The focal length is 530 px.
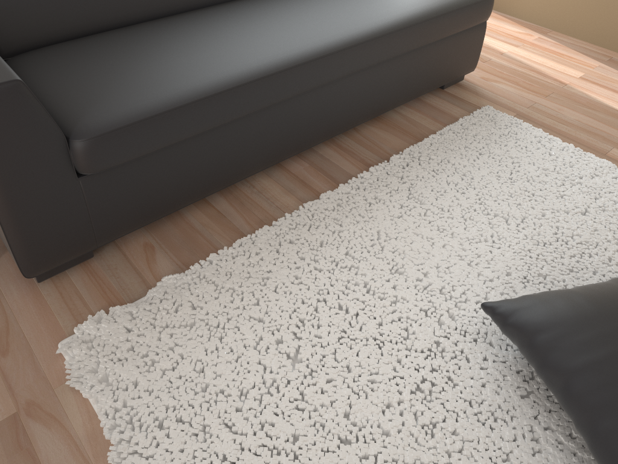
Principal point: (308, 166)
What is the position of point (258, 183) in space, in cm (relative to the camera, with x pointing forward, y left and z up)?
(199, 19, -7)

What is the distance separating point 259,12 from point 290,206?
2.54 ft

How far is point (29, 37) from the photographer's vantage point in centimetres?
172

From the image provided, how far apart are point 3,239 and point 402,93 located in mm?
1616

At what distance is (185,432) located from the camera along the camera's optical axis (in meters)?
1.20

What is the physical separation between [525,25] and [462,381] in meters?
2.70

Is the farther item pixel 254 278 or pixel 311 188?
pixel 311 188

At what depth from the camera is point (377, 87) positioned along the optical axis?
86.1 inches

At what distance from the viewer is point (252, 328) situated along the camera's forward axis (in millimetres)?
1431

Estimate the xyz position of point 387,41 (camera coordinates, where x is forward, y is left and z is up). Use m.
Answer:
(2.04, -0.30, 0.48)

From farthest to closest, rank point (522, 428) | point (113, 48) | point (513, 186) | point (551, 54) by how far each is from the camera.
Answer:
point (551, 54), point (513, 186), point (113, 48), point (522, 428)

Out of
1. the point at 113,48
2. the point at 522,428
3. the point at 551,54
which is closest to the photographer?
the point at 522,428

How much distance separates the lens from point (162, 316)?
4.77 ft

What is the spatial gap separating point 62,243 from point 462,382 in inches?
45.2

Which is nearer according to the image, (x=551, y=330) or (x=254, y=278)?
(x=551, y=330)

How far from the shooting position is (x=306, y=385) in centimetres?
131

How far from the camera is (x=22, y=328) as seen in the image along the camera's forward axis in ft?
4.74

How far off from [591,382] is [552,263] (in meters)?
0.55

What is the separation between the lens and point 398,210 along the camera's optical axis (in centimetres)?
185

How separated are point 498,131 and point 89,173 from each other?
5.43 feet

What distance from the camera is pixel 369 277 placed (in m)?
1.60

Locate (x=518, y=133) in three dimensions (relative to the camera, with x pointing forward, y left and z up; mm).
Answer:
(2280, -900, 142)

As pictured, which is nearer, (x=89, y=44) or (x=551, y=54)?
(x=89, y=44)
